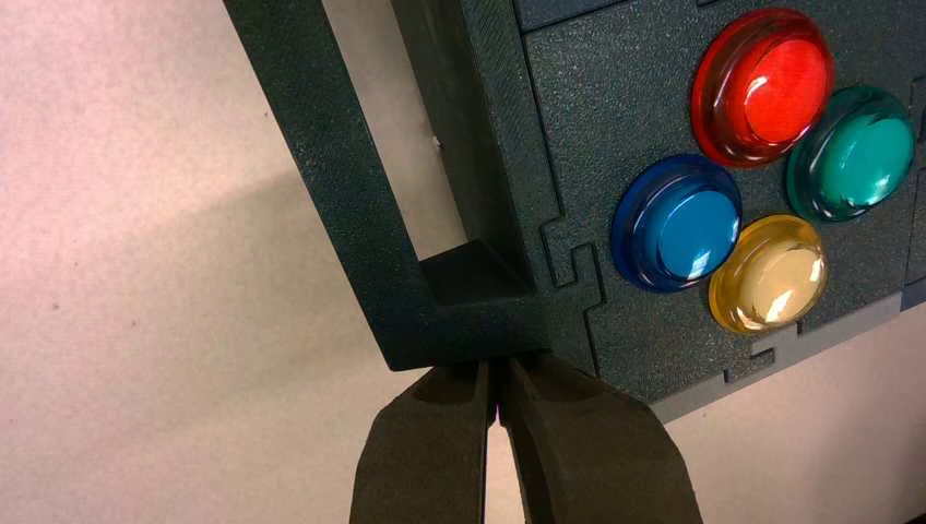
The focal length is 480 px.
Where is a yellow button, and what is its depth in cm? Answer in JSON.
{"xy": [770, 278], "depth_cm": 12.4}
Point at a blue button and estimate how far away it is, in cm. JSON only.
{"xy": [679, 210], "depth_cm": 10.8}
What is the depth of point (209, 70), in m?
0.157
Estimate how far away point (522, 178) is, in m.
0.106
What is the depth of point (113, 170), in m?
0.160
